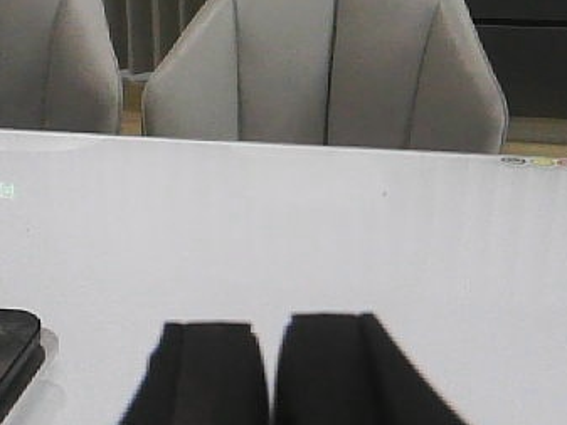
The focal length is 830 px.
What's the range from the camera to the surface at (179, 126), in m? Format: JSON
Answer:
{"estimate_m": 1.109}
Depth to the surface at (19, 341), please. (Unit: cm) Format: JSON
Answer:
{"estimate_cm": 44.4}
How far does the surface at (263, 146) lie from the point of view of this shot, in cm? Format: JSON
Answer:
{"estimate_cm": 88.4}
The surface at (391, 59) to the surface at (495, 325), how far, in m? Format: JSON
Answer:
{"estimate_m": 0.632}
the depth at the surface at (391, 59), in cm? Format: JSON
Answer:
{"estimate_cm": 112.2}
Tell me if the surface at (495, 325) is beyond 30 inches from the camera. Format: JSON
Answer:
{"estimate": false}
